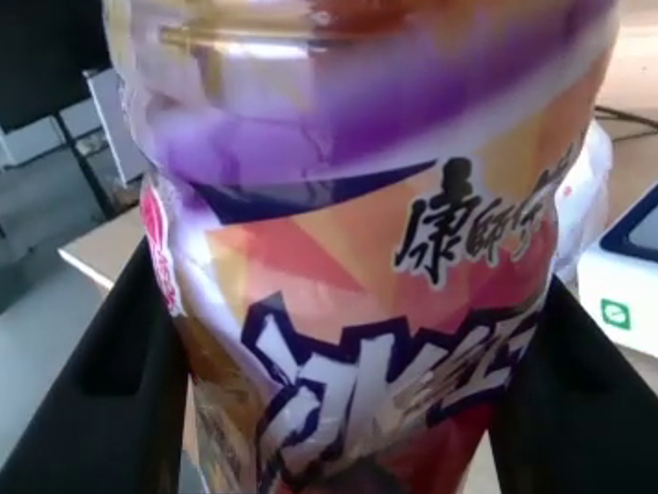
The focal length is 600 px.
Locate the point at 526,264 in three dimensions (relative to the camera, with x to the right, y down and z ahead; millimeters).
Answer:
(24, 2, 78)

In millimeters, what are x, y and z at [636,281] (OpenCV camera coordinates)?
(167, 19, 346)

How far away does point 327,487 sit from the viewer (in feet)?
0.29

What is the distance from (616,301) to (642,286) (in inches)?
0.82

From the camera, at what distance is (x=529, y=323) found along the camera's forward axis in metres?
0.09

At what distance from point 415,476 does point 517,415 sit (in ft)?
0.06

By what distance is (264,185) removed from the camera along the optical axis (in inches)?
2.56

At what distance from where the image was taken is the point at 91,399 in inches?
2.98

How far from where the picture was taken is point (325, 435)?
0.273 ft

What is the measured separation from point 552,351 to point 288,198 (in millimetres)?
48

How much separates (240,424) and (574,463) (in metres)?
0.04

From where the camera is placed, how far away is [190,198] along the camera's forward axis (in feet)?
0.23

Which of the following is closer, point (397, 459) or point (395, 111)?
point (395, 111)

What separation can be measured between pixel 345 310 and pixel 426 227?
1.4cm

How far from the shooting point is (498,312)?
0.08m

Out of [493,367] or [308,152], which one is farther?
[493,367]

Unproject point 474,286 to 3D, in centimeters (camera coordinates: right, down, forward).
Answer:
(1.7, 0.5, 7.5)

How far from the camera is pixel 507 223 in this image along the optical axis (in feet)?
0.24

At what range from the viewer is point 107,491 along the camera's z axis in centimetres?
6.5

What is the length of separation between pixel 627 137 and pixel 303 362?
647mm
